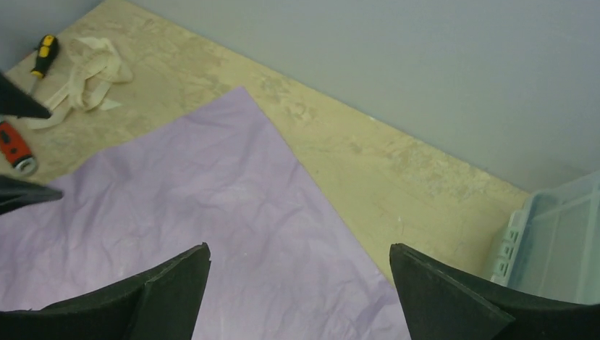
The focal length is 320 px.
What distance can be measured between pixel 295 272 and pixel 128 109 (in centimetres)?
43.6

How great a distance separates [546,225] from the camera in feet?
1.022

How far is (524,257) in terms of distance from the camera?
32.0cm

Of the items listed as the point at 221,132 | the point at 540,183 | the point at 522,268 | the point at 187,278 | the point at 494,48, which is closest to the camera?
the point at 187,278

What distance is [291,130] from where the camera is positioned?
0.548m

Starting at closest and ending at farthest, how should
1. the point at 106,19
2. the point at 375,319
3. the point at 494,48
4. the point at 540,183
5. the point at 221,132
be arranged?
the point at 494,48, the point at 375,319, the point at 540,183, the point at 221,132, the point at 106,19

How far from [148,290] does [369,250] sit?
0.396 metres

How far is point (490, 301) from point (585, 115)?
1.304 ft

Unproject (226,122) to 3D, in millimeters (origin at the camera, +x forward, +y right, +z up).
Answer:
(565, -132, 85)

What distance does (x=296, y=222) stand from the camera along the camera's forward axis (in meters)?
0.472

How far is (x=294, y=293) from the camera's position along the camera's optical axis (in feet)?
1.397

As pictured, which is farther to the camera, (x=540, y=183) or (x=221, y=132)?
(x=221, y=132)

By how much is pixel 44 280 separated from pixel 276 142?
39.8 centimetres

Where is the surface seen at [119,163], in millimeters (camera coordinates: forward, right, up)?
(536, -307, 11)

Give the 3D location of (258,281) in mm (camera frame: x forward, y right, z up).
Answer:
(436, -58, -155)

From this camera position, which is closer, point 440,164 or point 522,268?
point 522,268

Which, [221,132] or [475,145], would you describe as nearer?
[475,145]

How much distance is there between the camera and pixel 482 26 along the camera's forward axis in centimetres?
33.7

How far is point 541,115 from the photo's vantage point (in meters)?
0.374

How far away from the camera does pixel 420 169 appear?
50.1cm

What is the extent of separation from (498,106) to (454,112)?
2.28 inches

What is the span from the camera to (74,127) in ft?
1.902

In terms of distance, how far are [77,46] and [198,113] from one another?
1.117 feet
